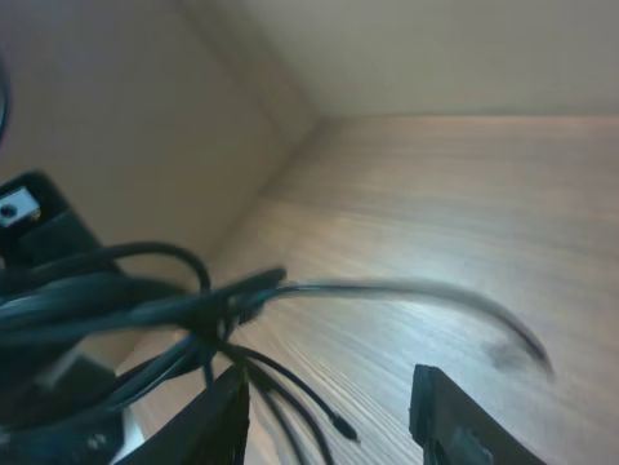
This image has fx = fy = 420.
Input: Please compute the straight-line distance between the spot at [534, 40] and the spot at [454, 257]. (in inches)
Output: 12.8 in
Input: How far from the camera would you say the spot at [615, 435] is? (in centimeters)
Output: 34.9 cm
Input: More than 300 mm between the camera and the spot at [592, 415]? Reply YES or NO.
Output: YES
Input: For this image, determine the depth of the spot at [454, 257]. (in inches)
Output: 22.6 in
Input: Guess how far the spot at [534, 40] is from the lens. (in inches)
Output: 22.2 in
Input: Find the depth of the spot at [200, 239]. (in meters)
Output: 0.996 m
